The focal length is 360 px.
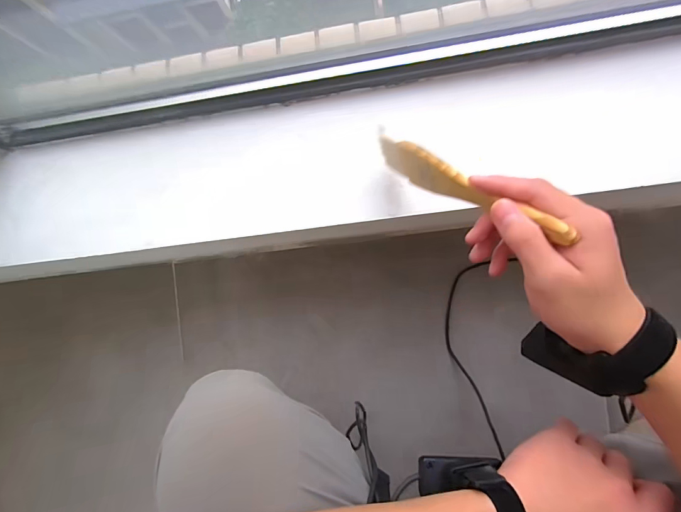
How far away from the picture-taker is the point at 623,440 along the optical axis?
0.326 meters

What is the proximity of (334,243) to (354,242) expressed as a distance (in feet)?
0.126

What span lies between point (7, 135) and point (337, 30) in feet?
1.358

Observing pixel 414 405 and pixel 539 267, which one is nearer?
pixel 539 267

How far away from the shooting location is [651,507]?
25.9 centimetres

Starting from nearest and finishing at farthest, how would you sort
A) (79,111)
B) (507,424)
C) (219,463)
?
(219,463)
(79,111)
(507,424)

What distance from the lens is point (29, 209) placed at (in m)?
0.481

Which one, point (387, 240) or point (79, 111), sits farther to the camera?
point (387, 240)

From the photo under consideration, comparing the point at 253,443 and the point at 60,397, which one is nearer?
the point at 253,443

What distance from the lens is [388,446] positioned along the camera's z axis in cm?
62.8

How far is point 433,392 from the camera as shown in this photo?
0.647 metres

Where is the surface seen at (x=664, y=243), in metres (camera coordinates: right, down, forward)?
(0.534, -0.020, 0.587)

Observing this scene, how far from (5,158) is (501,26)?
62.5 cm

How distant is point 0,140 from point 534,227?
0.568 metres

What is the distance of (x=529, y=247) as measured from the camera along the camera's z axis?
23.3 cm

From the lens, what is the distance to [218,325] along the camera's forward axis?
2.277ft

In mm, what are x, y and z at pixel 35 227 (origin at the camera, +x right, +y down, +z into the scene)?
(-417, -38, 492)

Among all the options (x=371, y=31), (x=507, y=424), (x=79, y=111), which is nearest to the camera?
(x=371, y=31)

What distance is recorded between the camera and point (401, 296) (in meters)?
0.671

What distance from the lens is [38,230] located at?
1.627 ft

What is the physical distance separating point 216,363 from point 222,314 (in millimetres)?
94

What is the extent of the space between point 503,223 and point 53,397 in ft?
3.540

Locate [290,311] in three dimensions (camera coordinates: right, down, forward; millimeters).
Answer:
(-93, 105, 675)
